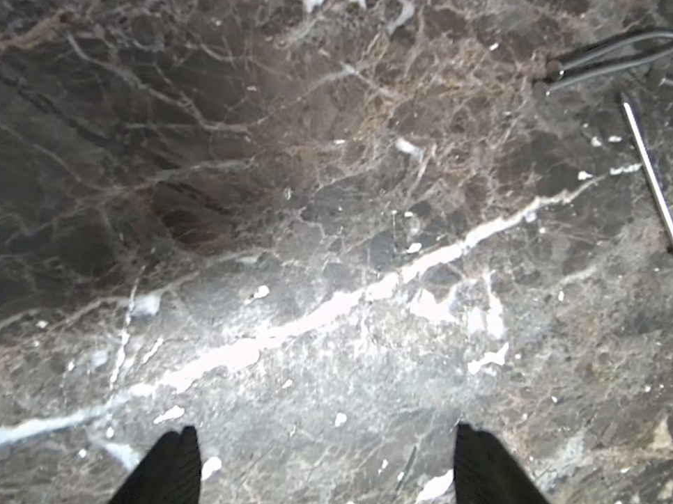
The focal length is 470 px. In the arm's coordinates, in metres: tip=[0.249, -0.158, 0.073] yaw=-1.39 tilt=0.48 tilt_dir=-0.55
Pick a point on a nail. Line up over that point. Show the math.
Nail: pixel (663, 208)
Spot straight below the gripper: (268, 331)
Offset right in the image ~ 0.166 m
Offset up in the image ~ 0.029 m
Image right, in the arm's axes = (cos(yaw), sin(yaw)) = (cos(-1.39), sin(-1.39)) = (0.180, -0.984)
Image up, in the arm's axes = (-sin(yaw), cos(yaw)) = (0.984, 0.180)
Move = offset right * image right + offset up * image up = 0.166 * (0.180, -0.984) + 0.029 * (0.984, 0.180) = (0.058, -0.158) m
Target = tip + move = (0.249, -0.158) + (0.058, -0.158) = (0.307, -0.316) m
Length of the move = sqrt(0.058**2 + (-0.158)**2) = 0.168 m
Lined up before moving (within 0.02 m)? 0.168 >= 0.02, so no
